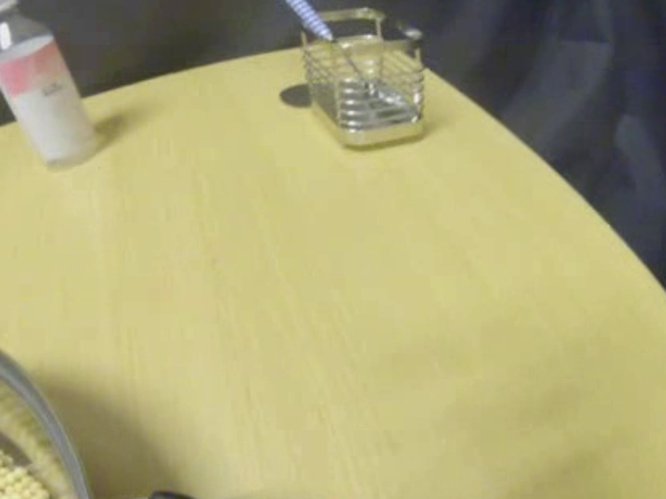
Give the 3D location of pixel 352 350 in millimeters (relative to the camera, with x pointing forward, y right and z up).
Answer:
(257, 11, -57)

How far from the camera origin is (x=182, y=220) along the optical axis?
0.349 metres

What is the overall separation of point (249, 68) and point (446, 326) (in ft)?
1.424

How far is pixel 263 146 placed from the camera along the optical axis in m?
0.416

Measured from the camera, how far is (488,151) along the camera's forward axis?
0.392m

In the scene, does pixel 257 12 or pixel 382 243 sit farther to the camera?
pixel 257 12

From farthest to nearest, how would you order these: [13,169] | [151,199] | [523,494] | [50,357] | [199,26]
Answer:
[199,26] > [13,169] > [151,199] > [50,357] > [523,494]

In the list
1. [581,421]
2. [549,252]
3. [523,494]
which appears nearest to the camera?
[523,494]

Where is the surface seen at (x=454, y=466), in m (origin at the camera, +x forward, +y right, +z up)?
(0.206, 0.059, -0.104)

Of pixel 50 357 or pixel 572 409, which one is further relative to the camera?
pixel 50 357

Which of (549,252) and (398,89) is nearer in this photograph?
(549,252)

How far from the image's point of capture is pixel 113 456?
21.1 cm

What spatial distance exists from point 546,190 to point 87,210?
346 mm

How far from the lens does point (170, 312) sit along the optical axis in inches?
11.17

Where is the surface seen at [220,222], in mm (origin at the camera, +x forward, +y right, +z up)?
(344, -75, 22)

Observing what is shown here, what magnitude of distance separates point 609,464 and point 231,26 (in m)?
0.592

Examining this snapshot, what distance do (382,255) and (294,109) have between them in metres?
0.223

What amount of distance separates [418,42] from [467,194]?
0.434ft

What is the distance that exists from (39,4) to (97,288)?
0.416 meters

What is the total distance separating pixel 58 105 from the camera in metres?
0.394

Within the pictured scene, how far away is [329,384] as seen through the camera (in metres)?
0.242

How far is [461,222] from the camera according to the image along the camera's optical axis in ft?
1.082

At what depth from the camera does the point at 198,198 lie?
0.368 metres
